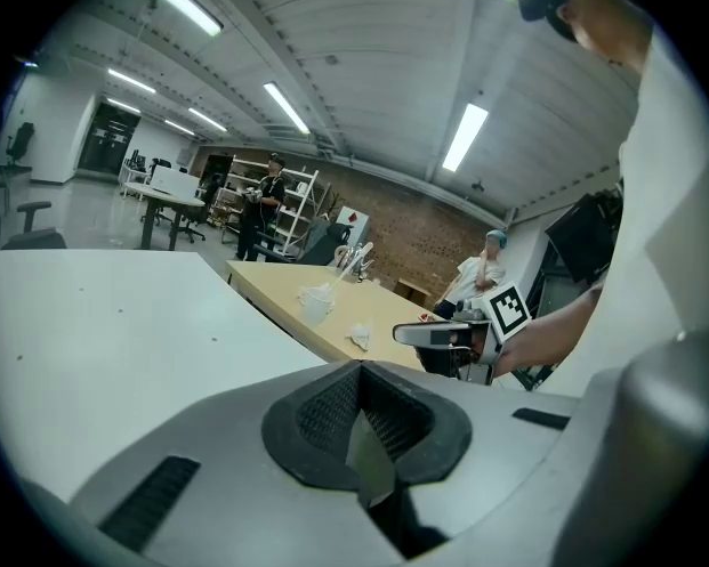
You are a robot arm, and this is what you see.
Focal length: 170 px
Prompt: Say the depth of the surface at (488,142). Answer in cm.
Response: 144.5 cm.

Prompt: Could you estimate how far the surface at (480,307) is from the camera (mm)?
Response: 204 mm.

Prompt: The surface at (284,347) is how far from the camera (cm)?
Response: 28.4 cm.

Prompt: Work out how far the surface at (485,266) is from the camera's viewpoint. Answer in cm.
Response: 132.6 cm.

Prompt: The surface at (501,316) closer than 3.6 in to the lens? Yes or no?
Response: No.

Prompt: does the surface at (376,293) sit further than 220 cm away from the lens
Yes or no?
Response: No.

